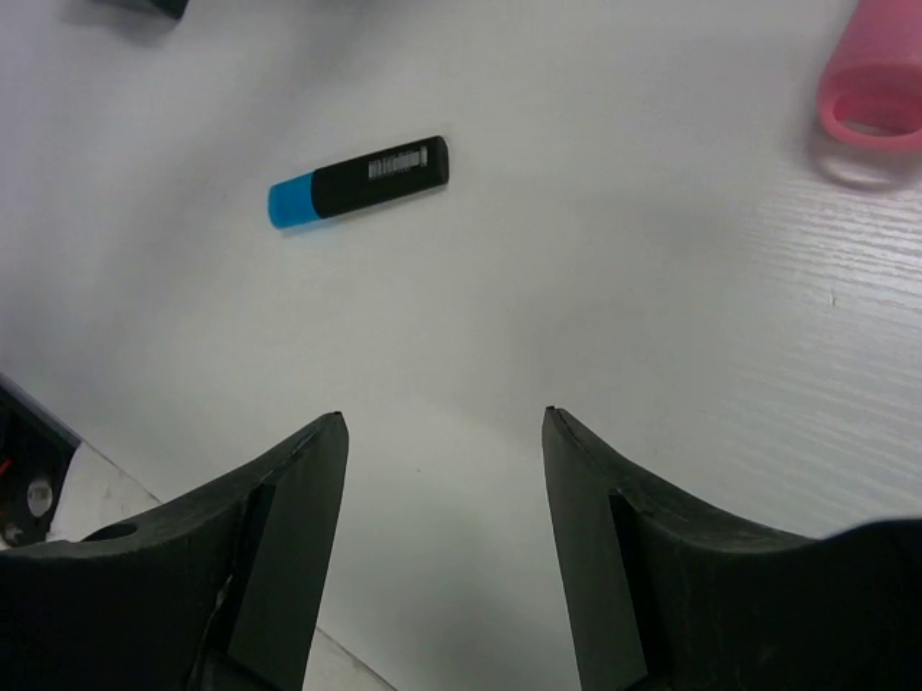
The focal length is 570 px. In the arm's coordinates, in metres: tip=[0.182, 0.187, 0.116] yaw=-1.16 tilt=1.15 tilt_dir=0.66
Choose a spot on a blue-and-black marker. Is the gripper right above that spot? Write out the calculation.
Blue-and-black marker: pixel (392, 173)
Going straight down, the gripper lands at: (567, 439)
Offset right in the image ≈ -0.075 m
Offset up in the image ≈ 0.131 m
Image right, in the arm's axes = (cos(yaw), sin(yaw)) = (cos(-1.16), sin(-1.16)) = (0.399, -0.917)
Image up, in the arm's axes = (-sin(yaw), cos(yaw)) = (0.917, 0.399)
Move = offset right × image right + offset up × image up = -0.075 × (0.399, -0.917) + 0.131 × (0.917, 0.399) = (0.090, 0.121) m
New position = tip + move = (0.182, 0.187) + (0.090, 0.121) = (0.272, 0.308) m
Distance to move = √(0.090² + 0.121²) = 0.151 m
Lined up (within 0.02 m)? 0.151 ≥ 0.02, so no
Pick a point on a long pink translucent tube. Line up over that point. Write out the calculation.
Long pink translucent tube: pixel (872, 78)
Going straight down, the gripper lands at: (567, 439)
Offset right in the image ≈ 0.113 m
Offset up in the image ≈ 0.098 m
Image right, in the arm's axes = (cos(yaw), sin(yaw)) = (cos(-1.16), sin(-1.16)) = (0.399, -0.917)
Image up, in the arm's axes = (-sin(yaw), cos(yaw)) = (0.917, 0.399)
Move = offset right × image right + offset up × image up = 0.113 × (0.399, -0.917) + 0.098 × (0.917, 0.399) = (0.135, -0.065) m
New position = tip + move = (0.182, 0.187) + (0.135, -0.065) = (0.317, 0.122) m
Distance to move = √(0.135² + (-0.065)²) = 0.150 m
Lined up before the move (within 0.02 m)? 0.150 ≥ 0.02, so no
